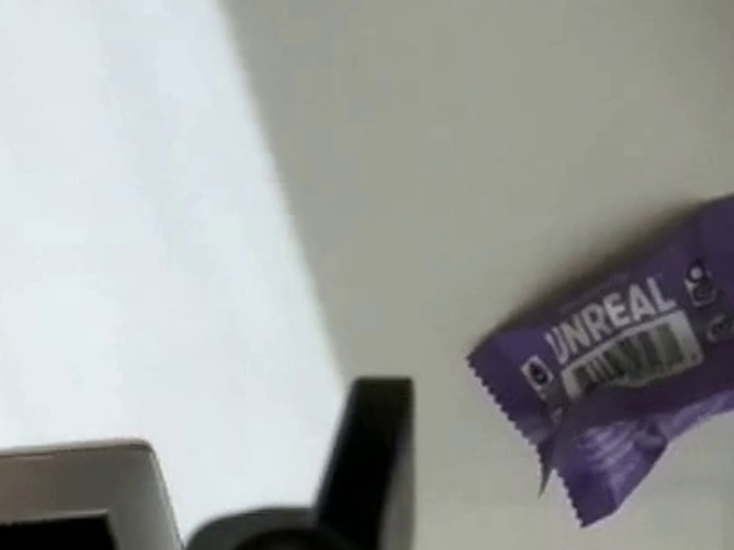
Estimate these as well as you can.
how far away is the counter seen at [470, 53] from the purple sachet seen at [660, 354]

7.6 centimeters

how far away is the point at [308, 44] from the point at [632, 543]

13.9 centimeters

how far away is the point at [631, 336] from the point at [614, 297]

0.9 centimeters

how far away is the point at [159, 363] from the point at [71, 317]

2.4 centimeters

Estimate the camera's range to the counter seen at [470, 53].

28.4 centimeters

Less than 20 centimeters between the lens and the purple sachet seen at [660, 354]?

No

